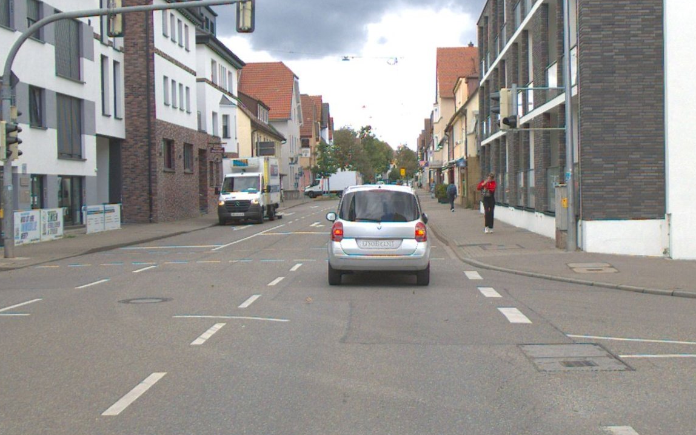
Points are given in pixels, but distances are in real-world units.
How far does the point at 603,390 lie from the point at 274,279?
10.0 meters

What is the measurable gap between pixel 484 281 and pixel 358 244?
2628mm

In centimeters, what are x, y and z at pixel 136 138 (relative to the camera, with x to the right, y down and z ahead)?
(-919, -330, 4312)

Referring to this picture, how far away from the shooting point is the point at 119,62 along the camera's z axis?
4235 cm

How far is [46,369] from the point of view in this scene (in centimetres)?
858

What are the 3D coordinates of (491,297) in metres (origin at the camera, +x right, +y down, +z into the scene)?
(2.03, 1.08, 13.76)

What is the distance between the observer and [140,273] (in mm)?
18648

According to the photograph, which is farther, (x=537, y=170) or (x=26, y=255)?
(x=537, y=170)

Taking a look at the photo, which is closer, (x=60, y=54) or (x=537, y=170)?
(x=537, y=170)

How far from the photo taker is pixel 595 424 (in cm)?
635

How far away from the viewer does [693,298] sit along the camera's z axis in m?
14.5

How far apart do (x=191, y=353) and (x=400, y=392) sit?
102 inches

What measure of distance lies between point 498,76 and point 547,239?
710 inches

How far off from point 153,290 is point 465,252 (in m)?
8.73

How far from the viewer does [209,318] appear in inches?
455

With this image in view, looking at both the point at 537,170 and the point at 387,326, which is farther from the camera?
the point at 537,170

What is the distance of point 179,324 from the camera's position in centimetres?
1117

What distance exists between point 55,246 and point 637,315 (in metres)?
19.9

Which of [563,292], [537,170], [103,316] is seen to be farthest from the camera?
[537,170]

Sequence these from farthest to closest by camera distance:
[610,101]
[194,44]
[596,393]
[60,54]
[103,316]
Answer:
[194,44] → [60,54] → [610,101] → [103,316] → [596,393]

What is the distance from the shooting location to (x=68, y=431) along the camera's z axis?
6.24m

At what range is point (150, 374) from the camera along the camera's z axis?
826 centimetres

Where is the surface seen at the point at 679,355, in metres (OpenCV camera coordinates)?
(3.01, 1.19, 8.78)
